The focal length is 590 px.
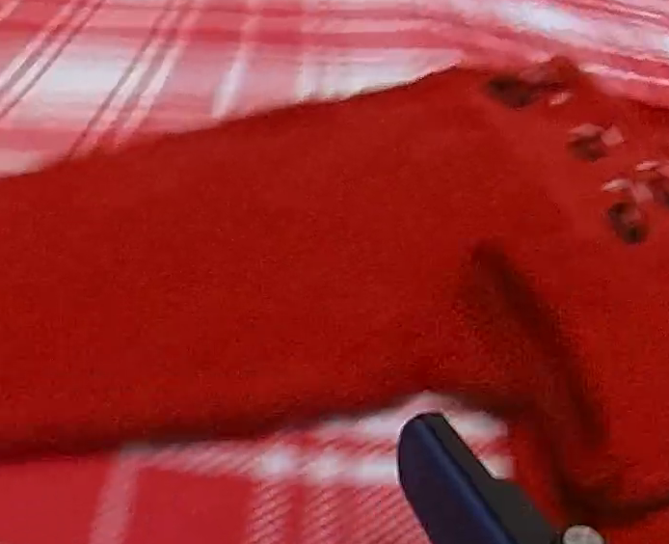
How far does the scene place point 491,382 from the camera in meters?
0.173

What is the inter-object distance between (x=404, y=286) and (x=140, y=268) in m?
0.088

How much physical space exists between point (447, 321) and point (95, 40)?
0.871 feet

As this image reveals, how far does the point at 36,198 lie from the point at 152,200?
45mm

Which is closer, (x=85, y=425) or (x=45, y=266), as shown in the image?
(x=85, y=425)

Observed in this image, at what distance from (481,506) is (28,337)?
0.440 ft

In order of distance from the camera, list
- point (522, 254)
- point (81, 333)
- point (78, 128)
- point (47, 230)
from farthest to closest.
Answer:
point (78, 128) > point (522, 254) > point (47, 230) > point (81, 333)

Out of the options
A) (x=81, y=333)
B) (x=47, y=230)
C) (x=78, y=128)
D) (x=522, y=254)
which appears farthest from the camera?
(x=78, y=128)

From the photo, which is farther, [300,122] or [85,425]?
[300,122]

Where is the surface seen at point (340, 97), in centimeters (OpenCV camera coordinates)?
(0.6, -8.8, 29.4)

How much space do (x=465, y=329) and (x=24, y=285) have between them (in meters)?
0.142

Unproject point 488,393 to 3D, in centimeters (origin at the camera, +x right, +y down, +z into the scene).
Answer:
(4.8, 3.6, 17.2)

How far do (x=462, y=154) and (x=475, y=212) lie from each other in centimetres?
4.1

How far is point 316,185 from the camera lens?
9.07 inches

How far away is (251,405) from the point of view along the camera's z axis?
158 millimetres

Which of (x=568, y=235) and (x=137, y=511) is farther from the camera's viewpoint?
(x=568, y=235)

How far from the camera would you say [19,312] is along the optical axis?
0.529 ft

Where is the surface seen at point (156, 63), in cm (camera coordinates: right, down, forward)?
(-9.5, -11.7, 30.2)

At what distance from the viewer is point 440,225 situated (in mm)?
223

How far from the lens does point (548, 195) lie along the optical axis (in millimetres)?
250

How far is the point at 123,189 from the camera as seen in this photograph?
0.696ft

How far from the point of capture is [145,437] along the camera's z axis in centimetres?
14.9

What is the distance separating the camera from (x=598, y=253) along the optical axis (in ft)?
0.746
